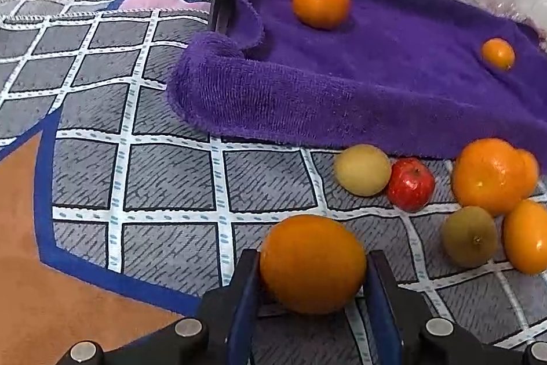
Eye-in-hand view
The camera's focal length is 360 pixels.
Locate the yellow fruit located at (363, 170) first; is the kiwi on its left or right side in the image?
A. left
B. right
B
What displacement of the red apple located at (410, 184), in camera-frame left/right, up/down and forward/back, would make it coincide with the oval orange located at (531, 237)?
A. 6.3cm to the left, 2.6cm down, 0.8cm back
B. 6.3cm to the right, 2.6cm down, 0.8cm back
C. 6.3cm to the right, 2.6cm up, 0.8cm back
D. 6.3cm to the left, 2.6cm up, 0.8cm back
B
Given a 1.3cm finger opening, is the yellow fruit located at (363, 170) too wide?
A. No
B. Yes
B
Given the oval orange located at (531, 237), is the yellow fruit located at (363, 170) down or up from it in the picture?
A. down
B. up
B
When the purple towel located at (376, 73) is moved to the yellow fruit located at (363, 170), is the motion up or down in the image?
A. up
B. down
B
To reach the oval orange located at (531, 237), does the purple towel located at (376, 73) need to go left or right, judging by the image?
A. left
B. right
B
